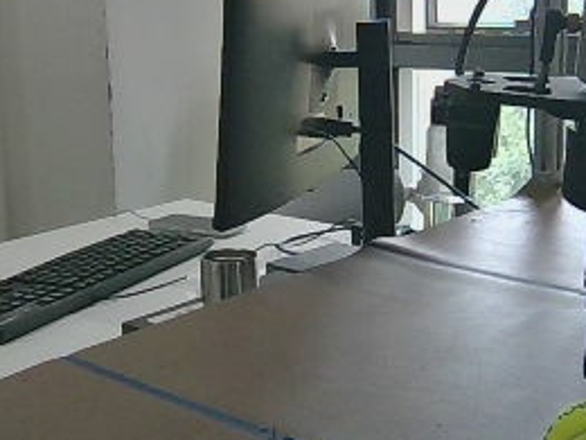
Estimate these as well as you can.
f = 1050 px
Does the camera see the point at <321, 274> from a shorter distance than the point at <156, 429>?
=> No.
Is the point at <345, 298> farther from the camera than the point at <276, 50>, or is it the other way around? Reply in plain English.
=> Between the point at <276, 50> and the point at <345, 298>, the one that lies farther from the camera is the point at <276, 50>.
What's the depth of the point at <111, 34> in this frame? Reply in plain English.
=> The point at <111, 34> sits 239.6 centimetres from the camera.
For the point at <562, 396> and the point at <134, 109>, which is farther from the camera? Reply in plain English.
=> In terms of distance to the camera, between the point at <562, 396> and the point at <134, 109> the larger belongs to the point at <134, 109>.
